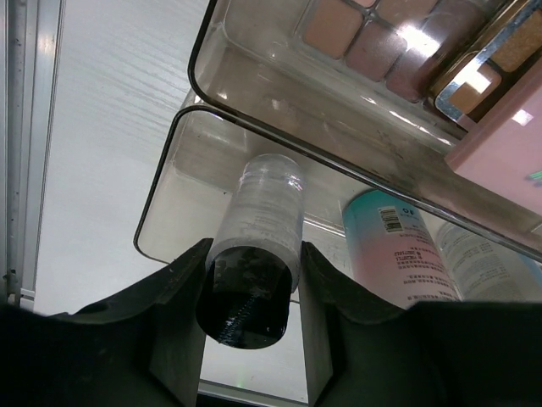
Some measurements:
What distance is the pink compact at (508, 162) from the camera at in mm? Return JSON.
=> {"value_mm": 132}
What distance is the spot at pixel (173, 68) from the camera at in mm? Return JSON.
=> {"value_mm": 151}
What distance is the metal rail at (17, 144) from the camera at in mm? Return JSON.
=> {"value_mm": 213}
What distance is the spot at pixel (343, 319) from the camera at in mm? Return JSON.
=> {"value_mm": 62}
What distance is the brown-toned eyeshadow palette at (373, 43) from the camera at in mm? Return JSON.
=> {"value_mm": 131}
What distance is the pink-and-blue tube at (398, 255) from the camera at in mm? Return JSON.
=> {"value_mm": 153}
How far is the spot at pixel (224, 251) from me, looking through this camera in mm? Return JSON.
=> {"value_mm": 113}
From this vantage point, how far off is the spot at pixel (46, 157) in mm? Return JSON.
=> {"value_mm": 186}
